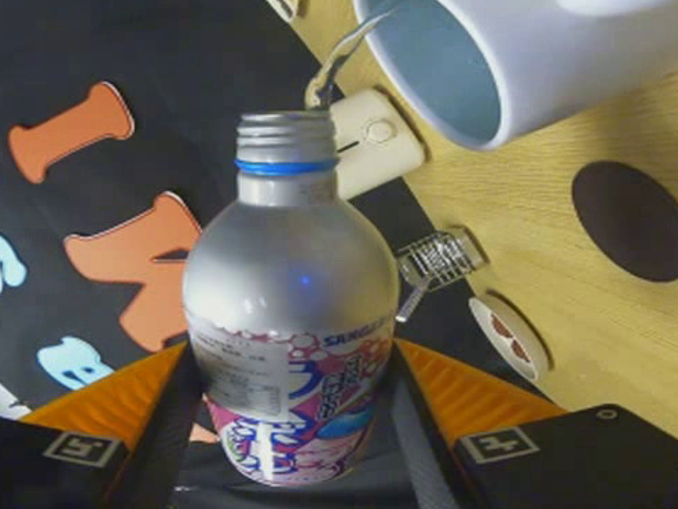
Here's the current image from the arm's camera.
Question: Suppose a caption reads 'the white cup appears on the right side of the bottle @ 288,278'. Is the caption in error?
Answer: No.

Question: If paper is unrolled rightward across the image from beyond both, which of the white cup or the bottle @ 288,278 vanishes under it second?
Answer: The white cup.

